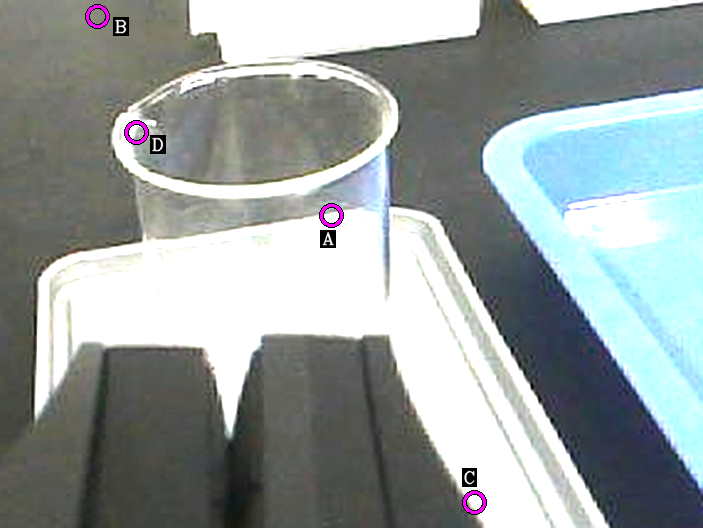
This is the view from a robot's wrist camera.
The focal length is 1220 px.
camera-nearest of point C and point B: point C
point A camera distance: 31.5 centimetres
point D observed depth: 33.8 centimetres
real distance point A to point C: 8.9 centimetres
